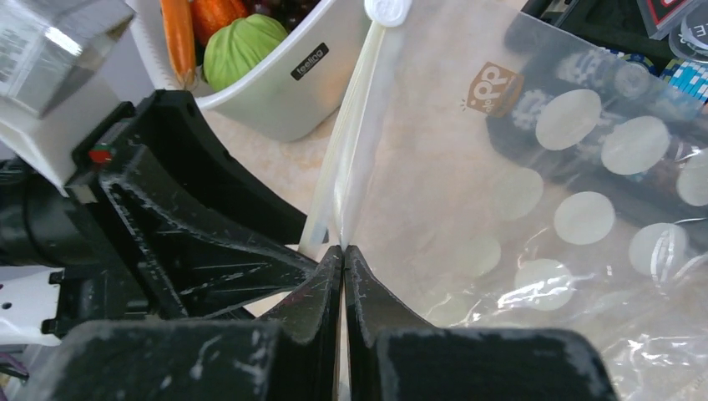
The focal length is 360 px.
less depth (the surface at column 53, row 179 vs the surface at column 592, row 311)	surface at column 53, row 179
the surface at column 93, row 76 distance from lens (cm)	14
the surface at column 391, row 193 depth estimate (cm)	39
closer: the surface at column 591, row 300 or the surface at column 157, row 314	surface at column 157, row 314
